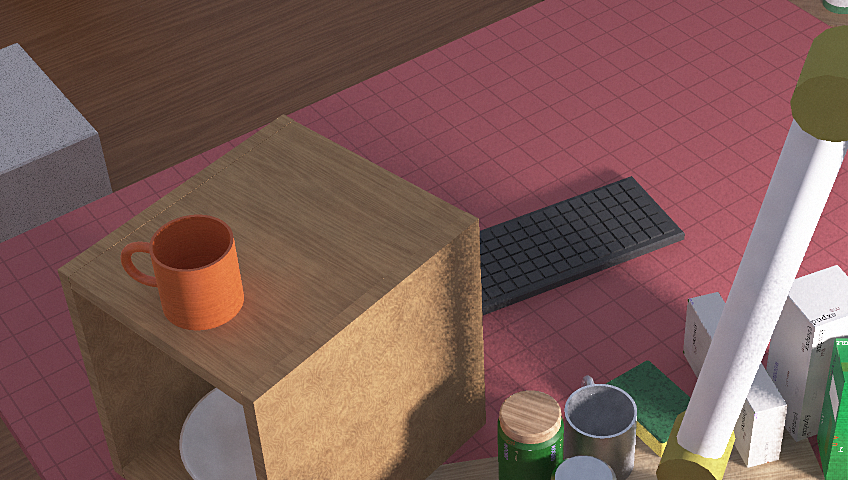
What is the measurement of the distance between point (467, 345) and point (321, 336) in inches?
9.98

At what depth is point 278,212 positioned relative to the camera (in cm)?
161.0

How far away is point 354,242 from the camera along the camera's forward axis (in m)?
1.570

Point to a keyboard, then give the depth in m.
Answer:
(570, 242), 1.990 m

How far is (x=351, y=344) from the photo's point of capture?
150.3cm

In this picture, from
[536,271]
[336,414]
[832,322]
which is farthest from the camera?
[536,271]

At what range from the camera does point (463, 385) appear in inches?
67.52

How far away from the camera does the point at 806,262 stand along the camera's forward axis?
6.451 feet

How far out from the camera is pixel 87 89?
11.112 feet

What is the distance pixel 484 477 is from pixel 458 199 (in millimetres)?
472

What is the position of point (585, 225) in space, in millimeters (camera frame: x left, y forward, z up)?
(-207, 2012, 19)

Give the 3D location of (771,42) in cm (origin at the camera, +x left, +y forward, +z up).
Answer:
(-51.2, 231.4, 29.1)

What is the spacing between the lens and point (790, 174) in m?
1.305

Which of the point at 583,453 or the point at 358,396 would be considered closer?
the point at 358,396

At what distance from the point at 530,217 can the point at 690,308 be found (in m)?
0.307

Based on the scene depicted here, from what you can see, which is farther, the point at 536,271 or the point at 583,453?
the point at 536,271

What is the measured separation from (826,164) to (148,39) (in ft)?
8.046

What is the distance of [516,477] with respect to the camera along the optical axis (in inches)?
64.26
